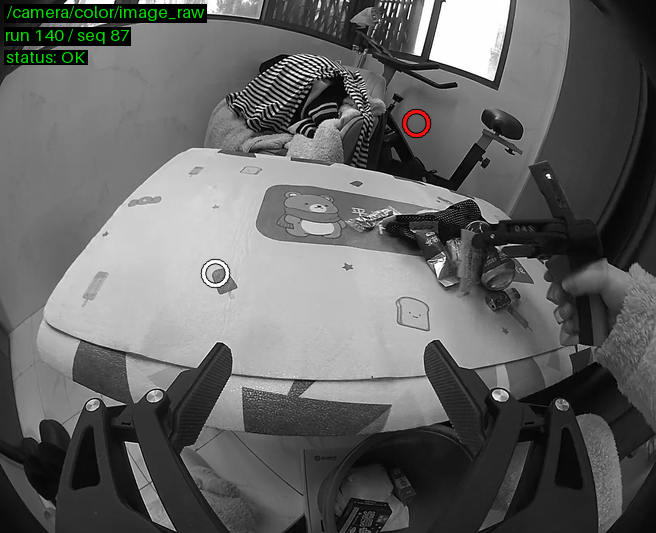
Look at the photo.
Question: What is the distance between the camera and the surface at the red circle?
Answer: approximately 1209 millimetres

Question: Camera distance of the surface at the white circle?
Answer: approximately 250 millimetres

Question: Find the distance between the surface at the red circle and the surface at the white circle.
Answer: approximately 1440 millimetres

